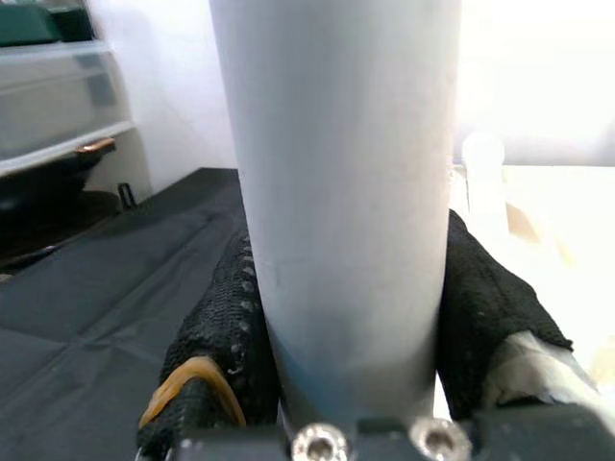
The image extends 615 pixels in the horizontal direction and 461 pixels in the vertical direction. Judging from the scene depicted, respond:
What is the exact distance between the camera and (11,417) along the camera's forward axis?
0.271m

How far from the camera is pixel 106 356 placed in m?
0.323

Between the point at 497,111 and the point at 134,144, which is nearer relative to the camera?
the point at 497,111

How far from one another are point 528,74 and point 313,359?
1.868ft

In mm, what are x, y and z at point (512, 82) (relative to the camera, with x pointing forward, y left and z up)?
(515, -265, 193)

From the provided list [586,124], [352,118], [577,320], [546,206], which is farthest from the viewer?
[586,124]

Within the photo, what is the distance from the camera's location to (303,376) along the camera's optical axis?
6.7 cm

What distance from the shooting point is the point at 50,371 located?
308mm

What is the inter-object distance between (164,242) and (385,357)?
0.474 metres

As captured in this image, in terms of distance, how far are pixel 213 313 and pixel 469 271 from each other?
4.2cm

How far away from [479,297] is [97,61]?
2.532ft

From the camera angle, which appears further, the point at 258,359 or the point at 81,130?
the point at 81,130

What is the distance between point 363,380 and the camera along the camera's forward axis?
0.214 feet

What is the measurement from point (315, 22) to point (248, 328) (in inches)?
1.83

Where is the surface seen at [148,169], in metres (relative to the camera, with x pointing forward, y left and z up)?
(0.752, 0.320, 0.113)

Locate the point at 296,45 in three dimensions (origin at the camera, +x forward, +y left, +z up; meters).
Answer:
(0.056, 0.002, 0.026)

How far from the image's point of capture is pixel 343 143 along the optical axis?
2.13 inches

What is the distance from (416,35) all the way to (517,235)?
31.9 cm

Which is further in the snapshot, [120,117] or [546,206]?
[120,117]

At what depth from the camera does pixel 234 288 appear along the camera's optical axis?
6.5cm

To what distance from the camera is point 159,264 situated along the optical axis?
447 millimetres

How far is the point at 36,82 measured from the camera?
56.9 cm

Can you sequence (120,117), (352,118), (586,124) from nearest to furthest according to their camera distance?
(352,118), (586,124), (120,117)
